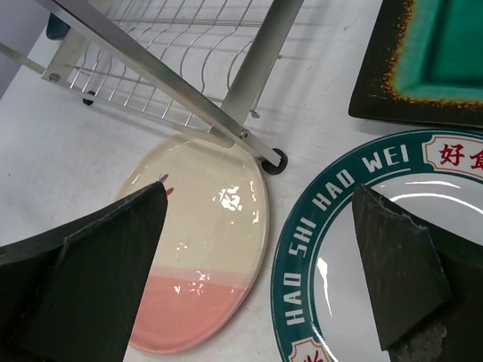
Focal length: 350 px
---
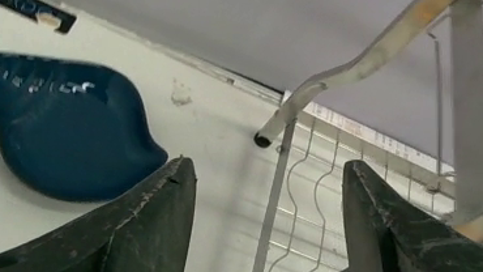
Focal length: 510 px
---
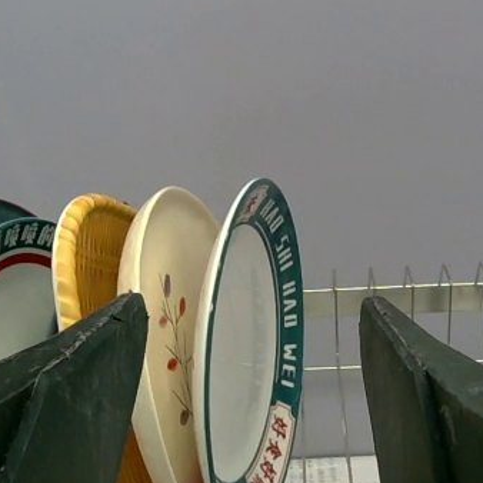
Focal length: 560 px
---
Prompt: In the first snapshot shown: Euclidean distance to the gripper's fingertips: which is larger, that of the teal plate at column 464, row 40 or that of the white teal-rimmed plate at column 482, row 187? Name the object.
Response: The teal plate

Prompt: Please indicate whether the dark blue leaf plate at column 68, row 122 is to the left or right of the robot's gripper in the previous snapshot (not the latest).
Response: Left

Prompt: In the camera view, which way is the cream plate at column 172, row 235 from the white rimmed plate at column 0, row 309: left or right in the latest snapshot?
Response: Right

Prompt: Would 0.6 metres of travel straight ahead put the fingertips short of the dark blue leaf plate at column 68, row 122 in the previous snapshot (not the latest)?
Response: No

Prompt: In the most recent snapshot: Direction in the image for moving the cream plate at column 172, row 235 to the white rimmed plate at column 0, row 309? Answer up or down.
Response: Down

